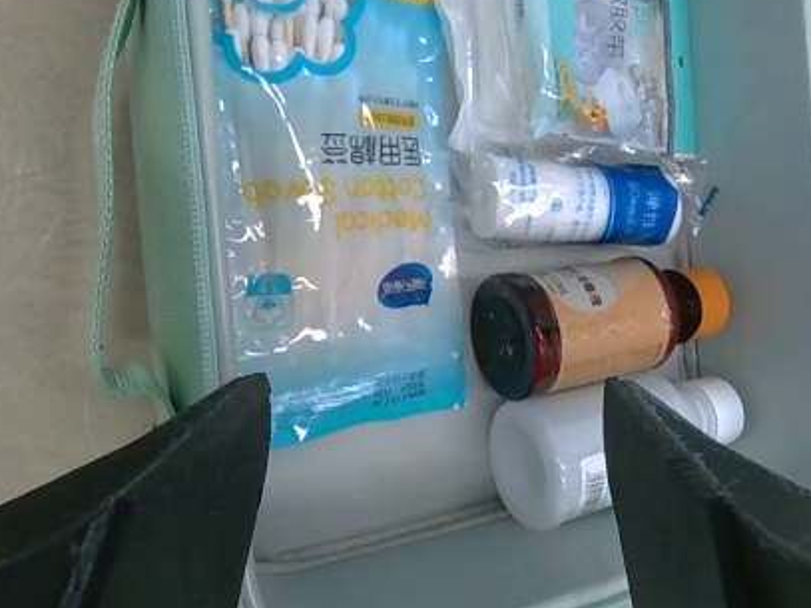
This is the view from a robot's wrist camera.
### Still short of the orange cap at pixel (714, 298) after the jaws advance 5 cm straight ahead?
Yes

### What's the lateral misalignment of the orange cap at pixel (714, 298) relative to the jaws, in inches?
Right: 4.0 in

